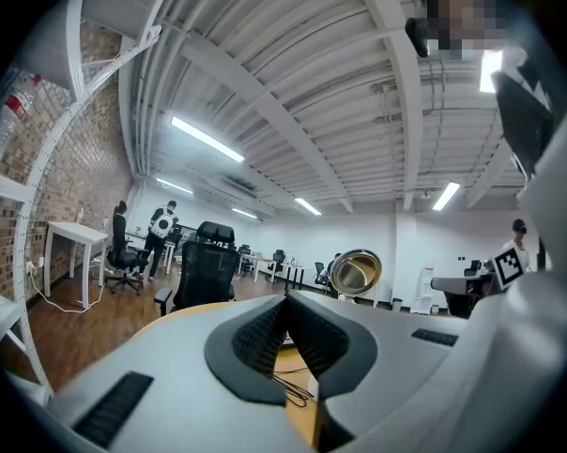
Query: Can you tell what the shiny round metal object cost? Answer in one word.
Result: Unknown
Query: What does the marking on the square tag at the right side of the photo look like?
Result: It is a blocky black and white pattern, like a printed code marker.
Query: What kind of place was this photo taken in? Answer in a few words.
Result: A large indoor office space
Query: the point at 163,309 vs the spot at pixel 355,273, which is further away
Result: The point at 163,309.
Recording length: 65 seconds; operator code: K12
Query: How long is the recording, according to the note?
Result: The recording is 65 seconds long.
